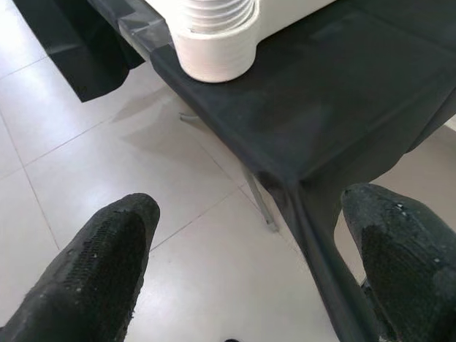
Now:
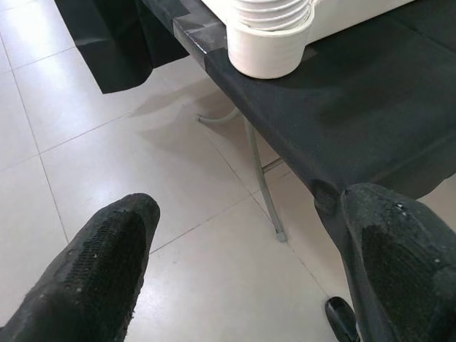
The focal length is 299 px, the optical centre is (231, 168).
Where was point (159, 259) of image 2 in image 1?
[154, 259]
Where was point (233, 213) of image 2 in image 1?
[223, 208]
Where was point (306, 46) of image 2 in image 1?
[259, 43]
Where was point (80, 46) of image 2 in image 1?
[51, 54]
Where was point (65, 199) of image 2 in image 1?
[54, 210]
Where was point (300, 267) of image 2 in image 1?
[293, 254]
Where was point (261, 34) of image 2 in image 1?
[204, 38]
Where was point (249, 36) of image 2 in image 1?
[192, 41]
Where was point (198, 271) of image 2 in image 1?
[193, 268]
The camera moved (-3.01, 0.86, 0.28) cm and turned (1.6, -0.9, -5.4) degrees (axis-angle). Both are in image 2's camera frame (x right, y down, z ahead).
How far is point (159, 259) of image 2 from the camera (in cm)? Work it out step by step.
In image 1: (154, 259)
Lens distortion: small
Corrected for the turn = (154, 259) rotated by (-1.6, 0.9, 5.4) degrees = (150, 260)
Shift in x = 150 - 159 = -9 px, too small to triangulate
Estimated depth ~ 89.0 cm
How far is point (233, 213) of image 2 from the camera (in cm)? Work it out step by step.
In image 1: (223, 208)
Lens distortion: small
Corrected for the turn = (223, 208) rotated by (-1.6, 0.9, 5.4) degrees = (224, 216)
Shift in x = 224 - 233 = -9 px, too small to triangulate
Estimated depth ~ 95.6 cm
